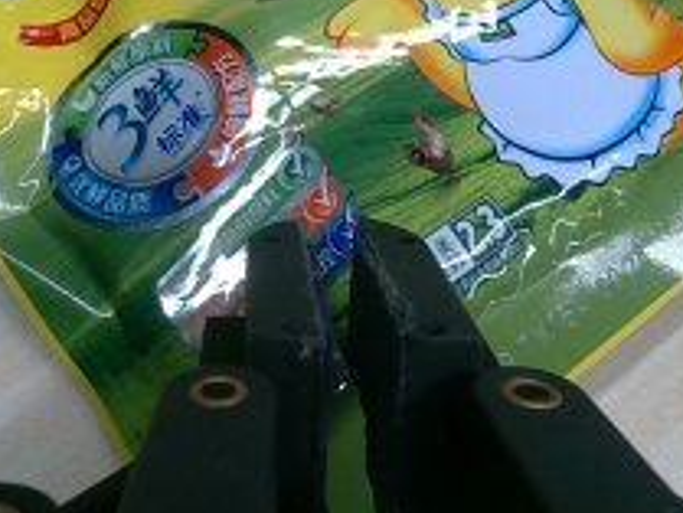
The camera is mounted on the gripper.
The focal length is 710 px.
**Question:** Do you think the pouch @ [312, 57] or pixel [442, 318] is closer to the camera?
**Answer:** pixel [442, 318]

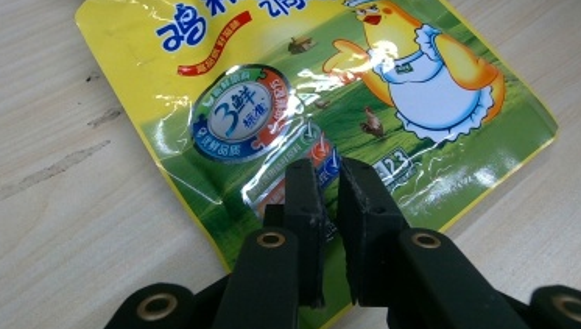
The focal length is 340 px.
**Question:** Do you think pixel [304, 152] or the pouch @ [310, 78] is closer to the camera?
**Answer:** pixel [304, 152]

